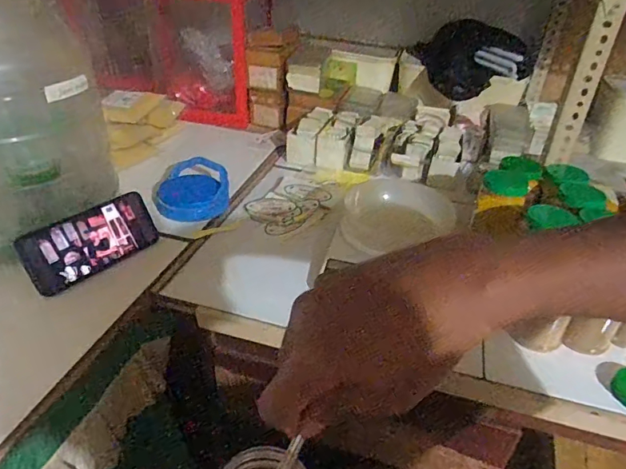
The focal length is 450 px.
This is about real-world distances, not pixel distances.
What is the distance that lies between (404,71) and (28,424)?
37.29 inches

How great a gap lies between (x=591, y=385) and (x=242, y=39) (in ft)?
2.73

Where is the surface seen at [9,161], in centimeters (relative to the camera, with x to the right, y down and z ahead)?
(-34.9, -8.4, 52.7)

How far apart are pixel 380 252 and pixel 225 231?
0.786 feet

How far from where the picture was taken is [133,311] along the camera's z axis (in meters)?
0.54

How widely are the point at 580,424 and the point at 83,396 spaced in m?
0.52

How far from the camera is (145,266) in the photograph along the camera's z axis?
60.2cm

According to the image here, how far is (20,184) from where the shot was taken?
1.780 ft

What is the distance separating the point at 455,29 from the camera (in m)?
0.93

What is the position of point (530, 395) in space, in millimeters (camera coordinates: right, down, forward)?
(230, 169, 470)

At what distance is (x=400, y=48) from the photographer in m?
1.07

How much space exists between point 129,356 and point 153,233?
0.18 m

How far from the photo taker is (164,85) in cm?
101.6

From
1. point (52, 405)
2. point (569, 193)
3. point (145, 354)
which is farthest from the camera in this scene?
point (569, 193)

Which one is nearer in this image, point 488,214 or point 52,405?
point 52,405

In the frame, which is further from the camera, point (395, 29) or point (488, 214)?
point (395, 29)

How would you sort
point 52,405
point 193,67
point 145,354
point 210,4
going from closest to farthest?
point 52,405
point 145,354
point 210,4
point 193,67

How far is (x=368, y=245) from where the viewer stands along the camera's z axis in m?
0.62

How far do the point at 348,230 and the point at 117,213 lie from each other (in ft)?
1.04

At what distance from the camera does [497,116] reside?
96.5 cm

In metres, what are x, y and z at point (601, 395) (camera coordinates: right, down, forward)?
(0.308, 0.171, 0.474)

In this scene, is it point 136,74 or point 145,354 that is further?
point 136,74

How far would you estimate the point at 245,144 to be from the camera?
95.9 centimetres
